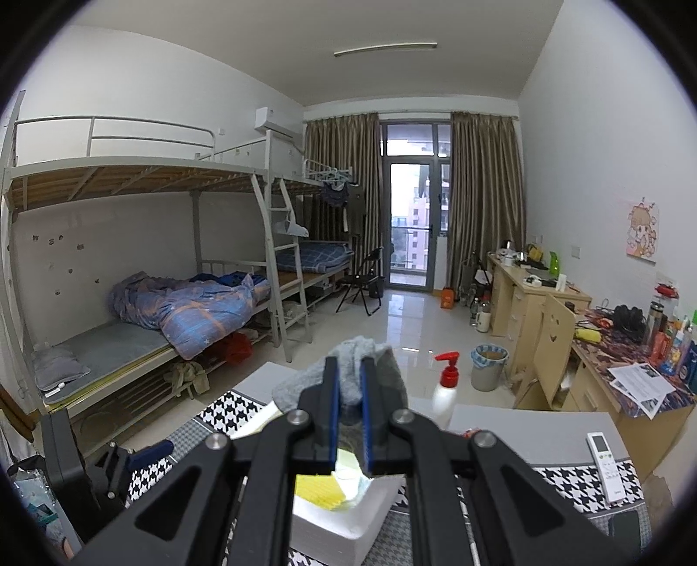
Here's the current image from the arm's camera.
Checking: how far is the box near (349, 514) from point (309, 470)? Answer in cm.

16 cm

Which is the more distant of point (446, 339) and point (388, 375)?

point (446, 339)

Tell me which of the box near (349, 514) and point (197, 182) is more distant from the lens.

point (197, 182)

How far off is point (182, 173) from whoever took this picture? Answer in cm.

144 cm

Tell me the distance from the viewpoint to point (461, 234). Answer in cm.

338 cm

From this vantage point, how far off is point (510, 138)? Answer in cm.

275 cm

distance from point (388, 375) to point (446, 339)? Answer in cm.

255 cm

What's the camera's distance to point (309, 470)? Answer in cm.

6 cm

